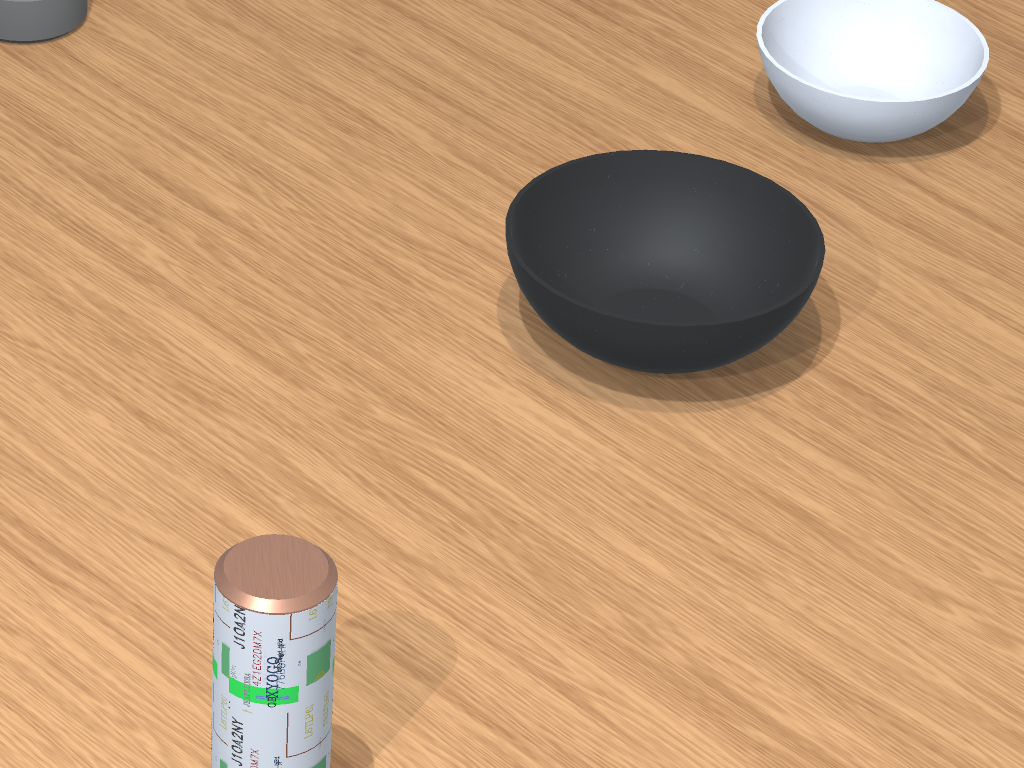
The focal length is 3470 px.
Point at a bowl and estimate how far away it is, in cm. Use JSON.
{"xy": [663, 258], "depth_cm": 192.3}
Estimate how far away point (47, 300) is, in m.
1.873
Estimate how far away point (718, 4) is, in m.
2.185
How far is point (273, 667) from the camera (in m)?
1.484
